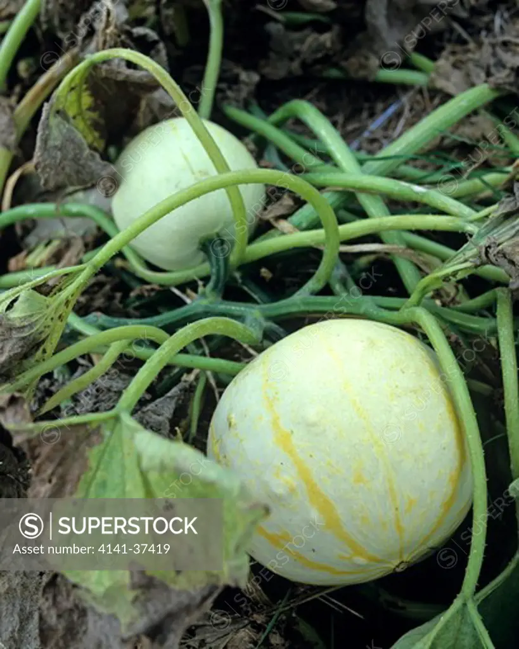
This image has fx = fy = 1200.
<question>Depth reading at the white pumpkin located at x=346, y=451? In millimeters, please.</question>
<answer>642mm or so.</answer>
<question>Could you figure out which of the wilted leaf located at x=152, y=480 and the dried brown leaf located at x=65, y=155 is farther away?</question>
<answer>The dried brown leaf is farther.</answer>
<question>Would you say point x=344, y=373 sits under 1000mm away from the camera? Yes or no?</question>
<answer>Yes</answer>
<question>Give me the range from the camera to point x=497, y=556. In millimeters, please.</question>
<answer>Around 761mm.</answer>
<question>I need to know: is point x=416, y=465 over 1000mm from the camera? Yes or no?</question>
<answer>No</answer>
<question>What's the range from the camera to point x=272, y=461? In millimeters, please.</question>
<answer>Somewhere near 649mm.</answer>
